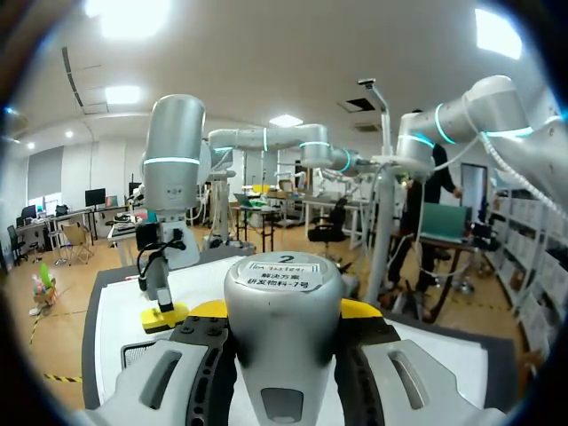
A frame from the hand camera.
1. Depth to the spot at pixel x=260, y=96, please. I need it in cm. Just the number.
274.0
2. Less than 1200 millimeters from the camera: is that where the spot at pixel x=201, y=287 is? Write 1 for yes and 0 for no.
1
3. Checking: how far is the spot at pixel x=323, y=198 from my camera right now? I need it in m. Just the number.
3.911
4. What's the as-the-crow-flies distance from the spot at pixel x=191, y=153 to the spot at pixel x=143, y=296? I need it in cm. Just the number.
43.5
